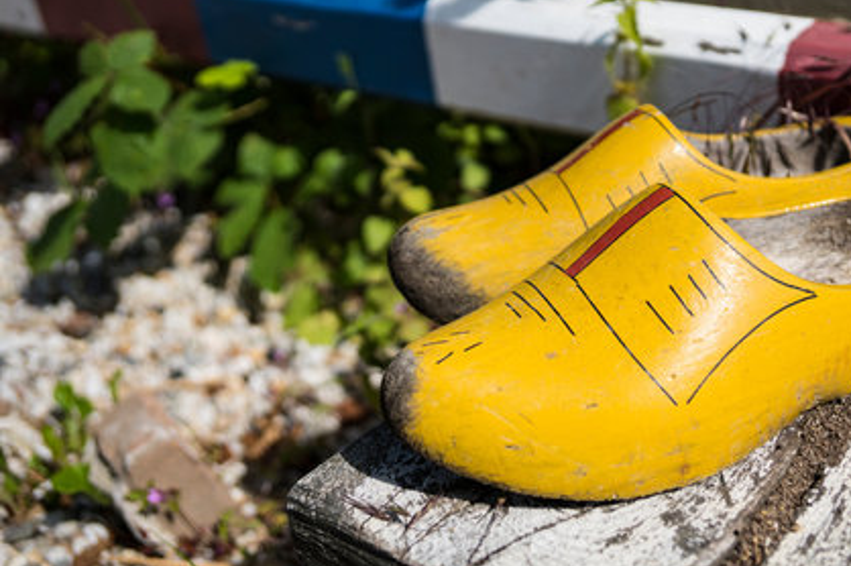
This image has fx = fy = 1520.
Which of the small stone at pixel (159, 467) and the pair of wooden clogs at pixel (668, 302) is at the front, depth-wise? pair of wooden clogs
